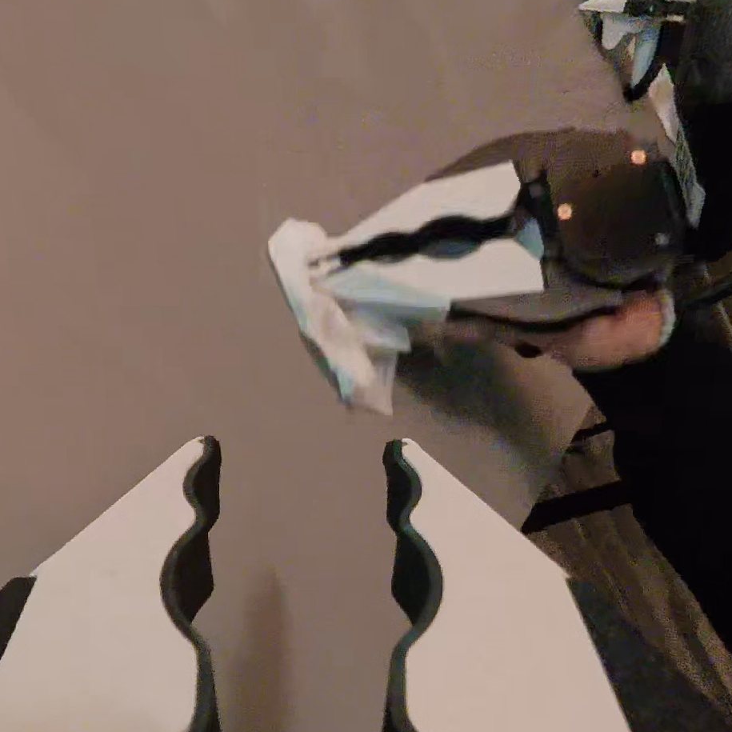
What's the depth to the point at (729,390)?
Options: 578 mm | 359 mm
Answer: 359 mm
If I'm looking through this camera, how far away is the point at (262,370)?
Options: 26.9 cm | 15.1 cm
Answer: 26.9 cm
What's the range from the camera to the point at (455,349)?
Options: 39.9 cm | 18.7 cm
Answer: 39.9 cm
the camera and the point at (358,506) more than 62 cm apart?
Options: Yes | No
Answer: No
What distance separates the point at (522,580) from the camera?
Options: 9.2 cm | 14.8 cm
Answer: 9.2 cm
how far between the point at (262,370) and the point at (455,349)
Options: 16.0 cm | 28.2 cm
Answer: 16.0 cm
